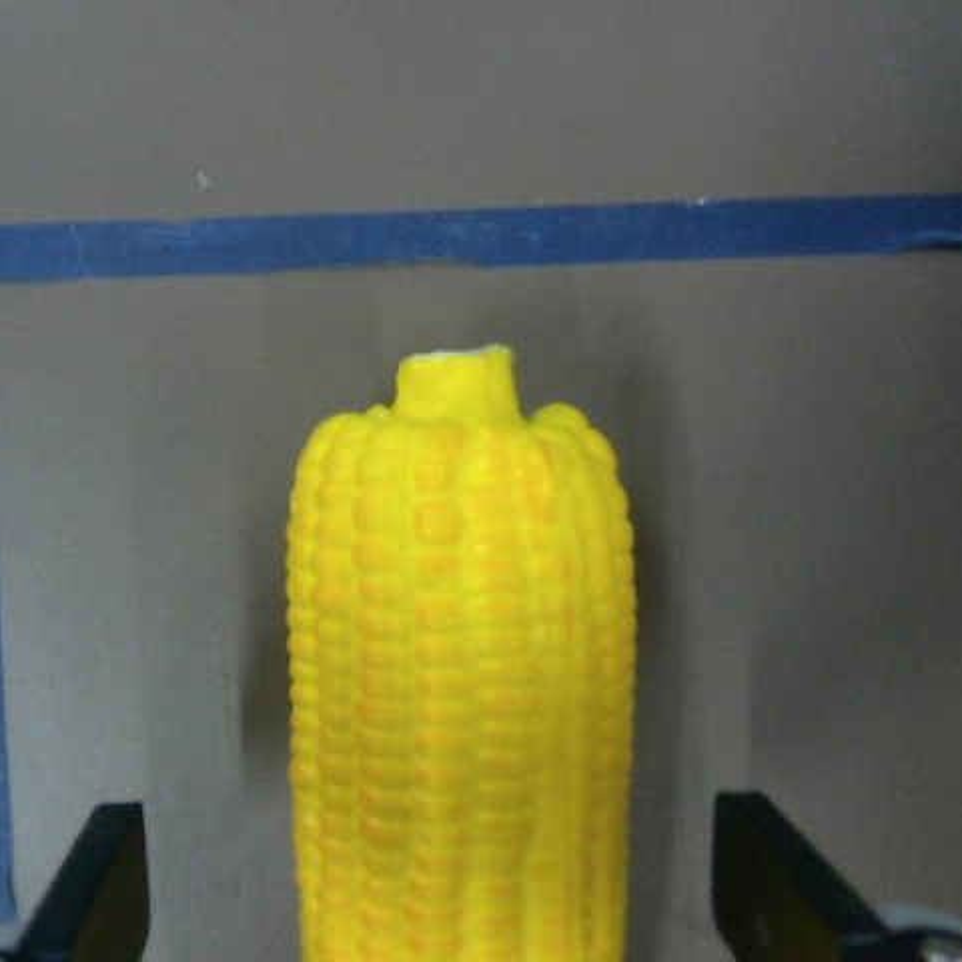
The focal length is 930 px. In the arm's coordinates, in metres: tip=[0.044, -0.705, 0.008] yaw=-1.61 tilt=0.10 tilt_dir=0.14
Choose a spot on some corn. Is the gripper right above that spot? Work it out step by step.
Corn: pixel (463, 596)
Where the gripper would land: (424, 819)
Gap right in the image: about 0.004 m
Gap up in the image: about 0.043 m
Image right, in the arm's axes = (cos(yaw), sin(yaw)) = (cos(-1.61), sin(-1.61)) = (-0.039, -0.999)
Image up, in the arm's axes = (-sin(yaw), cos(yaw)) = (0.999, -0.039)
Move = gap right * image right + gap up * image up = 0.004 * (-0.039, -0.999) + 0.043 * (0.999, -0.039) = (0.043, -0.006) m
New position = tip + move = (0.044, -0.705) + (0.043, -0.006) = (0.087, -0.711) m
Distance to move = sqrt(0.043^2 + (-0.006)^2) = 0.043 m
Lined up (within 0.02 m)? 0.043 >= 0.02, so no
